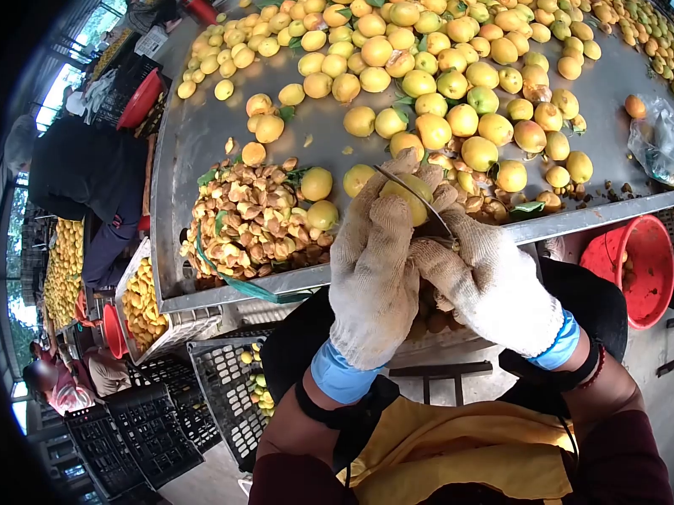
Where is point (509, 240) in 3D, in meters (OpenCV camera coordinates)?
(0.126, -0.010, 0.160)

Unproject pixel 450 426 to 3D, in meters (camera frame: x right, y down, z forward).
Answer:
(0.147, 0.244, 0.276)

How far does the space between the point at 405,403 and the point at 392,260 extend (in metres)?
0.326

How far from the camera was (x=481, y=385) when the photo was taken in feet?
2.131

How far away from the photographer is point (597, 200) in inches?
9.45

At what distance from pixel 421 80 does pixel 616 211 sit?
13.67 inches

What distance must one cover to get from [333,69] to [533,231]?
0.404 meters

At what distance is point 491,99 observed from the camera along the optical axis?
276 mm

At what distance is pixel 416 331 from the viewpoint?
0.582 m

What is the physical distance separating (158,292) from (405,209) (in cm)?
54.6

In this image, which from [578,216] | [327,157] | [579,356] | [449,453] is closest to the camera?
[579,356]

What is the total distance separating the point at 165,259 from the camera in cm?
50.7

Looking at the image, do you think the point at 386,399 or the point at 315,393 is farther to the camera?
the point at 386,399

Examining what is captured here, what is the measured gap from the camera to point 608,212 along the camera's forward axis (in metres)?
0.198

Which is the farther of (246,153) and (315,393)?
(246,153)

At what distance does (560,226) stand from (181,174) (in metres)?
0.745

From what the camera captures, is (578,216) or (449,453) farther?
(449,453)

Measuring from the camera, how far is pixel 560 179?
0.819 feet

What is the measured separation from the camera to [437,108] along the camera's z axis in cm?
30.9

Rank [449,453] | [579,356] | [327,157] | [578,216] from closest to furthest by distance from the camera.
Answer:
[579,356] < [578,216] < [449,453] < [327,157]

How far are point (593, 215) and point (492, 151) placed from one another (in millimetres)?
167

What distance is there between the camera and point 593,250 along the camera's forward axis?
483 mm

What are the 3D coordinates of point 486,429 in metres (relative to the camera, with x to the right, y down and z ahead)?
(0.185, 0.237, 0.239)
